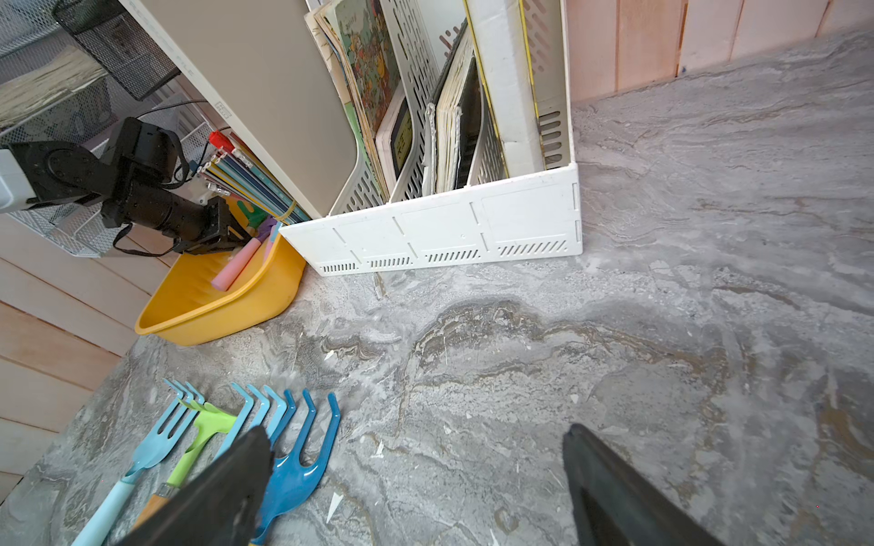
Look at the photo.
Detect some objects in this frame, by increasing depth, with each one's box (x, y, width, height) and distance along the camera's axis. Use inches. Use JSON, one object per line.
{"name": "book", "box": [463, 0, 81, 177], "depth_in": 8.6}
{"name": "book", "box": [435, 30, 44, 163], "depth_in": 10.2}
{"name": "white file organizer", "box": [279, 0, 304, 275], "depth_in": 10.3}
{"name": "blue garden fork", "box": [251, 389, 90, 156], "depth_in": 10.4}
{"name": "book", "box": [313, 0, 87, 202], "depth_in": 10.4}
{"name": "book", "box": [422, 20, 45, 176], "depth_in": 10.8}
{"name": "book", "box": [453, 79, 29, 110], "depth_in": 11.1}
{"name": "book", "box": [376, 86, 37, 107], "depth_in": 12.5}
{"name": "blue garden fork", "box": [72, 383, 126, 163], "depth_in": 15.1}
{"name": "yellow plastic bin", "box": [135, 236, 171, 110], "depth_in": 19.6}
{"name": "black mesh basket", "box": [52, 0, 128, 101], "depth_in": 20.6}

